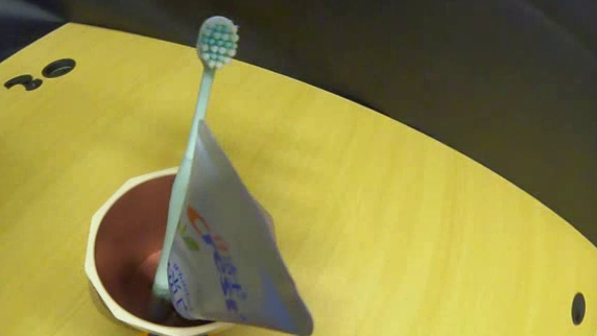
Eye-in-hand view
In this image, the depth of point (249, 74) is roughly 431 mm.
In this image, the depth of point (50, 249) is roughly 230 mm.
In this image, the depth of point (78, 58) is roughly 407 mm.
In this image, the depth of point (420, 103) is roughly 377 mm.
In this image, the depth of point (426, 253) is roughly 320 mm.
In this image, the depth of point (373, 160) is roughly 378 mm.
